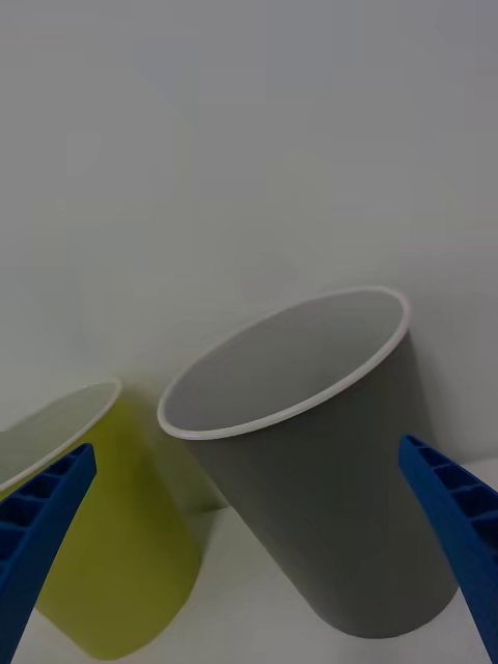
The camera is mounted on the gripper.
I'd like to know how much farther the spot at 112,264 is than the spot at 328,615 from where the camera is. Answer in cm. Reply in plain English.
=> Along the optical axis, the spot at 112,264 is offset behind the spot at 328,615 by 10.0 centimetres.
What depth does the camera see the spot at 81,250 at? Answer in cm. Reply in plain English.
=> In camera coordinates, the spot at 81,250 has a depth of 43.1 centimetres.
Which one is farther, camera-wise: the spot at 75,71 or the spot at 410,85? Reply in plain English.
=> Between the spot at 75,71 and the spot at 410,85, the object deeper in the scene is the spot at 75,71.
Tell me how far into the scene the spot at 271,63 sits, measured from the camera. Answer in cm. Reply in plain English.
=> The spot at 271,63 has a depth from the camera of 32.7 centimetres.
Estimate the camera's range to the spot at 82,94. Answer in cm. Reply in plain English.
=> The z-distance from the camera to the spot at 82,94 is 37.3 centimetres.
